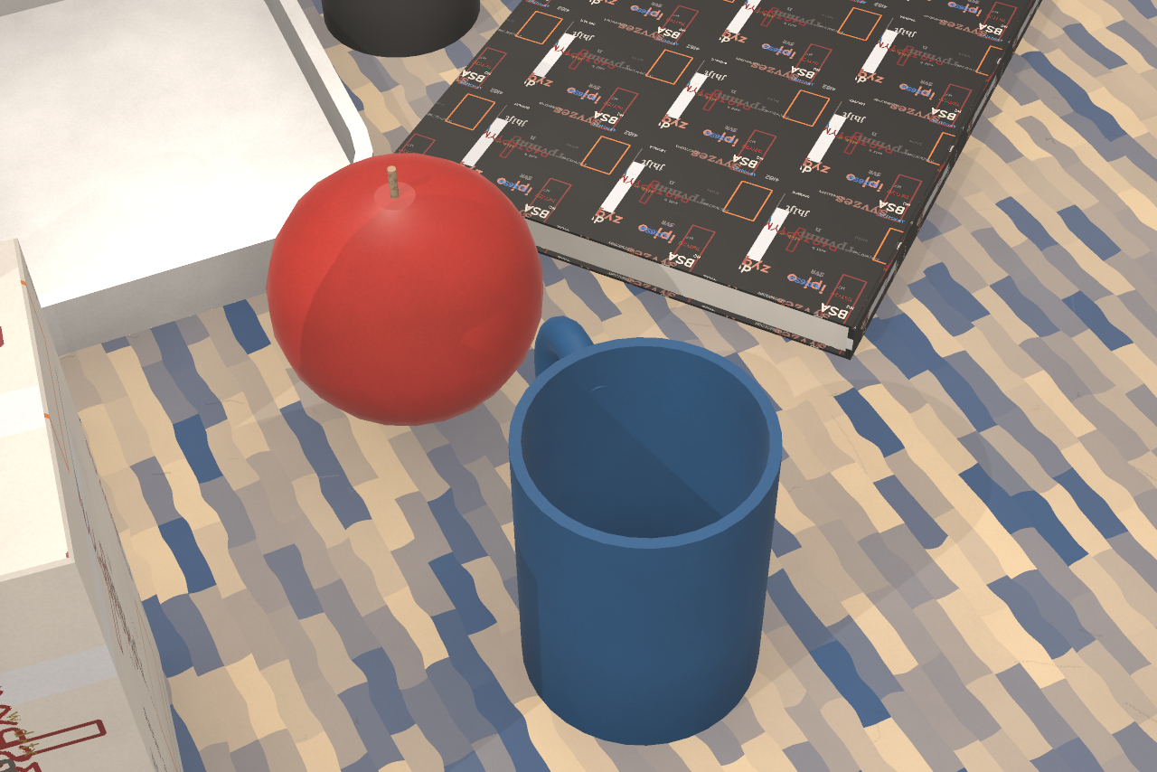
The distance from the camera to the mug at (641,474) is 49.3 cm.
Checking the spot at (843,81) against the spot at (648,683), the one with less depth is the spot at (648,683).
The range from the camera to the spot at (767,164) is 60.7 cm.
The spot at (169,195) has a depth from the camera of 61.9 cm.
Out of the spot at (559,251) and the spot at (548,647), closest to the camera is the spot at (548,647).
